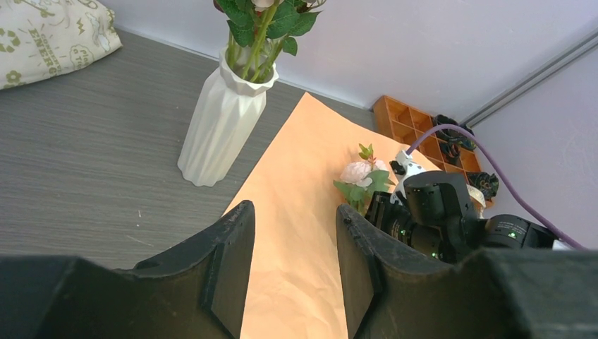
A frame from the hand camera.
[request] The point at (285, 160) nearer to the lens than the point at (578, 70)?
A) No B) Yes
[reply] B) Yes
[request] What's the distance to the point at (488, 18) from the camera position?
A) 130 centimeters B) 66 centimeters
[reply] B) 66 centimeters
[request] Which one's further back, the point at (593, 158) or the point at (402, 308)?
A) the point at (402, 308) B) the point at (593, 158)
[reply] B) the point at (593, 158)
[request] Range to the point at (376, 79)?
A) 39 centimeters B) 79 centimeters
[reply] B) 79 centimeters
